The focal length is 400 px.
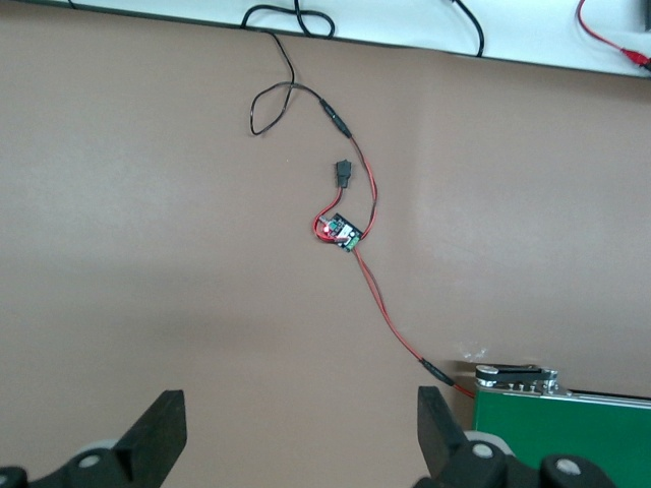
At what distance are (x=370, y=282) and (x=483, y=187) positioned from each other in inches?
8.44

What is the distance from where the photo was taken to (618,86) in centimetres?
57.4

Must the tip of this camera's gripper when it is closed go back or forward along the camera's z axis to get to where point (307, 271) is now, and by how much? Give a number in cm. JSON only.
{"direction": "forward", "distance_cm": 40.6}

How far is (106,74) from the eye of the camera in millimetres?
560

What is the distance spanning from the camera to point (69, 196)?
56.2 cm

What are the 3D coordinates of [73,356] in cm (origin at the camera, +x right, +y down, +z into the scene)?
(-37.0, 15.7, 56.7)

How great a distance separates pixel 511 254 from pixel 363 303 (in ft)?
0.75

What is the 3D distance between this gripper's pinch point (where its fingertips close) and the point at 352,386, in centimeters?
43.5

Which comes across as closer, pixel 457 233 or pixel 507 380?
pixel 507 380

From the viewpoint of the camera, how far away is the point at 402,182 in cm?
57.0

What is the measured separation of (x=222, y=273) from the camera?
568 millimetres

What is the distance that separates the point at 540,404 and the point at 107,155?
0.69 meters

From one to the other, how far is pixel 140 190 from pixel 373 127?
1.139 ft

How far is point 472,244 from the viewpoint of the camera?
573 millimetres

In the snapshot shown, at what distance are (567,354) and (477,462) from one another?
1.906 feet

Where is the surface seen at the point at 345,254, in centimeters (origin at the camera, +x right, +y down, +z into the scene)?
(2.4, 0.9, 57.0)

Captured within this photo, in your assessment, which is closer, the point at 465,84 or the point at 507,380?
the point at 507,380

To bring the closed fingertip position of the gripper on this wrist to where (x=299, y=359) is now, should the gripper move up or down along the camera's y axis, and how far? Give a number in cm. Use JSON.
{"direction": "down", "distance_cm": 9.9}

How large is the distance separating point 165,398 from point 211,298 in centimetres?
44.2

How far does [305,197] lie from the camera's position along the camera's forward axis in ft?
1.86

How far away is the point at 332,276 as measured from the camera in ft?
1.87

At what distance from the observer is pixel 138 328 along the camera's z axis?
22.35 inches

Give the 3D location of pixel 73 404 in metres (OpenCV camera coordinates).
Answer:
(-0.371, 0.227, 0.568)

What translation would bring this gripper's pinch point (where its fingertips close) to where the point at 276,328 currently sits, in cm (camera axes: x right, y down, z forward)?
(-6.6, 5.4, 40.7)
